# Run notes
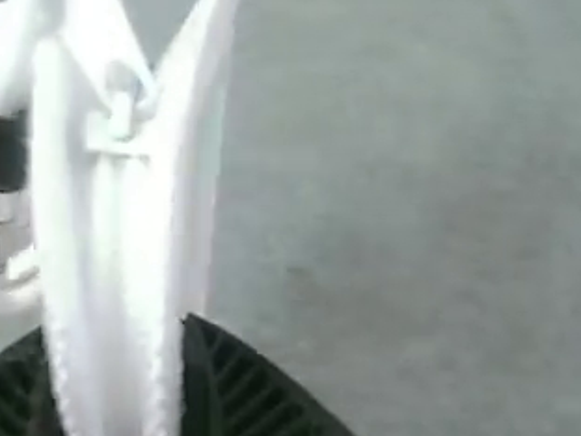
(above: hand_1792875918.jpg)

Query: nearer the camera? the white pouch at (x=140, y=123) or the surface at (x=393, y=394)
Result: the white pouch at (x=140, y=123)
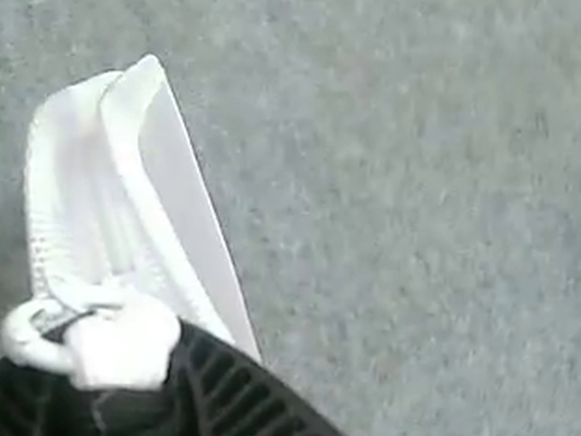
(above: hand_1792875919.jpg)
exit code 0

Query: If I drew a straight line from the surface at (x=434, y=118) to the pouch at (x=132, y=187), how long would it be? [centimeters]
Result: 32.7 cm
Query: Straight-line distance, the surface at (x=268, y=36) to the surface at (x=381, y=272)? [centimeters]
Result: 12.4 cm
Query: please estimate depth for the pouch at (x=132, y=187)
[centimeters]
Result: 13.6 cm
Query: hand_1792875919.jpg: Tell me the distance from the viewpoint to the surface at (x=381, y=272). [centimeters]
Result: 41.4 cm
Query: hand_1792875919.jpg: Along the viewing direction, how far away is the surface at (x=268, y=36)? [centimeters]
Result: 39.1 cm
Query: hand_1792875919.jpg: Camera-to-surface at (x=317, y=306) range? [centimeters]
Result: 39.1 cm
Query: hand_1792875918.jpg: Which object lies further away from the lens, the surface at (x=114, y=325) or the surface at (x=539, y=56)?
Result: the surface at (x=539, y=56)
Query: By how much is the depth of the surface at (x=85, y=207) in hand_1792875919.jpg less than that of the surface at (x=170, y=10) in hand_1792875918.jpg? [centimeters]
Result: 26.4 cm
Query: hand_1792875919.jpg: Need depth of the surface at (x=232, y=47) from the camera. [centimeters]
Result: 37.9 cm
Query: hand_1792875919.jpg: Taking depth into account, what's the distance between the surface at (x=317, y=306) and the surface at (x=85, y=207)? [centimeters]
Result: 26.3 cm
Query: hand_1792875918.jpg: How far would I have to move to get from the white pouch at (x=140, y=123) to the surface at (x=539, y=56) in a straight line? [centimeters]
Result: 31.5 cm
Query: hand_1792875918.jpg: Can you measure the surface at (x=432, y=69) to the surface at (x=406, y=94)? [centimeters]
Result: 1.8 cm
